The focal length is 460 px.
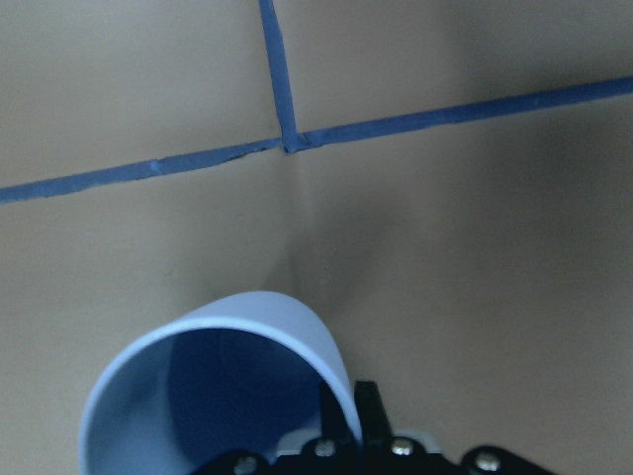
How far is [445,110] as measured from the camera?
10.18 inches

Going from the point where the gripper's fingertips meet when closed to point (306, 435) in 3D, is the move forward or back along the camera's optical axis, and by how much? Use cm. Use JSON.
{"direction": "back", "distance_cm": 2.4}

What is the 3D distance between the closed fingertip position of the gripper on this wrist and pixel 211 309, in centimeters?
6.5

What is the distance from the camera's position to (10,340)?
26.0cm

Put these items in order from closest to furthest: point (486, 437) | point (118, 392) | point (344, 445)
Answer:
1. point (344, 445)
2. point (118, 392)
3. point (486, 437)

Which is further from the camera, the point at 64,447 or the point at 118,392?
the point at 64,447

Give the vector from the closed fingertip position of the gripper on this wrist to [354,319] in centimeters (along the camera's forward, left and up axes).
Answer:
(9.8, -0.7, 1.2)

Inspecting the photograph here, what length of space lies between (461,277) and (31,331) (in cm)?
24.6

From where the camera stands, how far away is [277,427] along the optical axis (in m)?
0.211

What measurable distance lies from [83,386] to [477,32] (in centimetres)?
30.1

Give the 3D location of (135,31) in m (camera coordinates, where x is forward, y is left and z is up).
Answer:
(0.259, 0.106, 0.117)

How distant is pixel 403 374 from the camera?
258 millimetres

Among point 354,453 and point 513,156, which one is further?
point 513,156

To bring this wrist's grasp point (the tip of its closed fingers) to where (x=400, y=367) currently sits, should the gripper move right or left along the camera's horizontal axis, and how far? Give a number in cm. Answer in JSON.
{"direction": "right", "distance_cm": 3.3}

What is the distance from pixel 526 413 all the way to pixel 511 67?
0.195 meters

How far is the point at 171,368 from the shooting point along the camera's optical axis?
7.75 inches

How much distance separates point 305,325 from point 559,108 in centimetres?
19.1

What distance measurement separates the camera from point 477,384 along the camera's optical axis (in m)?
0.258

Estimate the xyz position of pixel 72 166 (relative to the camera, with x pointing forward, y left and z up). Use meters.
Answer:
(0.259, 0.141, 0.040)

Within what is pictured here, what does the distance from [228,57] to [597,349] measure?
0.266 m

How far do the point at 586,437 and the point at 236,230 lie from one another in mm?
230

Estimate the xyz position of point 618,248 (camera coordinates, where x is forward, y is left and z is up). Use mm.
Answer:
(258, -168, -7)

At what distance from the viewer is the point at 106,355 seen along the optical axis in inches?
10.23

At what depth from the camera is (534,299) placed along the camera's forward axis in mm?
258

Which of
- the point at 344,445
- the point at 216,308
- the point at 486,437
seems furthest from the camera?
the point at 486,437

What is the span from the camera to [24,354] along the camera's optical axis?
0.260m
